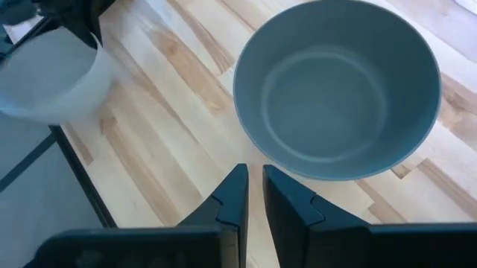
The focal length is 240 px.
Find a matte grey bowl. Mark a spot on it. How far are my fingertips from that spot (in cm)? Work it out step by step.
Where the fingertips would meet: pixel (261, 175), depth ≈ 10.9 cm
Matte grey bowl: pixel (337, 82), depth ≈ 26.6 cm
Ahead = object depth - fingertip depth = 26.6 - 10.9 = 15.7 cm
Right of the fingertips ≈ 9.9 cm
Down from the fingertips ≈ -7.5 cm
Total distance = sqrt(ahead^2 + right^2 + down^2) = sqrt(15.7^2 + 9.9^2 + (-7.5)^2) = 20.0 cm
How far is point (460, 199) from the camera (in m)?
0.29
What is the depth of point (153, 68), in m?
0.43
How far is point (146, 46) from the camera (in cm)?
43.9
